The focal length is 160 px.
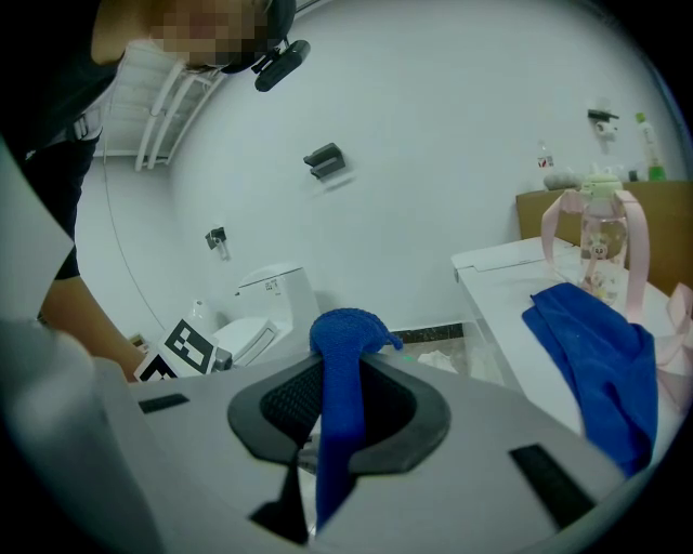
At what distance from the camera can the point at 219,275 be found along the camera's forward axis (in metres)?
1.404

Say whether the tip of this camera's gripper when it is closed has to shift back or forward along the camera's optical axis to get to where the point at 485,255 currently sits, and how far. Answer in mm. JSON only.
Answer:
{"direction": "forward", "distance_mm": 310}

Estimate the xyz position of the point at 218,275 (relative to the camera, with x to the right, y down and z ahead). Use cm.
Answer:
(-127.3, 3.1, 141.5)

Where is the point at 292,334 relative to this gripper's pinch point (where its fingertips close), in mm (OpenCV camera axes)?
(-216, 220, 563)

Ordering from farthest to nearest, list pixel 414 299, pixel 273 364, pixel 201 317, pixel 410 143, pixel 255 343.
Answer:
pixel 201 317 → pixel 414 299 → pixel 410 143 → pixel 255 343 → pixel 273 364

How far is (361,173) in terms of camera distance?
0.724 metres

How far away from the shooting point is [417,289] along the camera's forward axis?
2.602 feet

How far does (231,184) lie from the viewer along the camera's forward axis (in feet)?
3.414

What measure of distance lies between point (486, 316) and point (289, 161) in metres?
1.100

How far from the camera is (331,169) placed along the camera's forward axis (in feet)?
2.430

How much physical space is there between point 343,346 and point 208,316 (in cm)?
196.8

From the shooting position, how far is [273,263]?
1082 millimetres

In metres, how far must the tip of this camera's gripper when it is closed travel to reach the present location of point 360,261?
0.763

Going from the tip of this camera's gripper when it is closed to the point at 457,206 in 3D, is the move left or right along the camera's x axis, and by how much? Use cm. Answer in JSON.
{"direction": "right", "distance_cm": 51.4}

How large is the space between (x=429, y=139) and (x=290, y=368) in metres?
0.915

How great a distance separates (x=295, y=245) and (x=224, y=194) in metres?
0.843

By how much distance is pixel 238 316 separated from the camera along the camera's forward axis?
1.441 m

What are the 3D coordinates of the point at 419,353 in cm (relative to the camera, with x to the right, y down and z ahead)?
(41.1, 44.1, 79.0)

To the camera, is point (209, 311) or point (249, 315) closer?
point (249, 315)

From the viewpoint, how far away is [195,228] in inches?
55.37

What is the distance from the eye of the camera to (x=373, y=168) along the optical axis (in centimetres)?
69.8

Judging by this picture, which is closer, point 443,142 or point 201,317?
point 443,142

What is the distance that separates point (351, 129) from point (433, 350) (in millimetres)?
1234

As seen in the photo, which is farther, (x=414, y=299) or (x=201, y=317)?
(x=201, y=317)

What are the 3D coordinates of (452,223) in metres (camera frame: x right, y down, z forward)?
(0.490, -0.223, 0.646)

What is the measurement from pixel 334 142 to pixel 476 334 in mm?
980

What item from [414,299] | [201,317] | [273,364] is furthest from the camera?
[201,317]
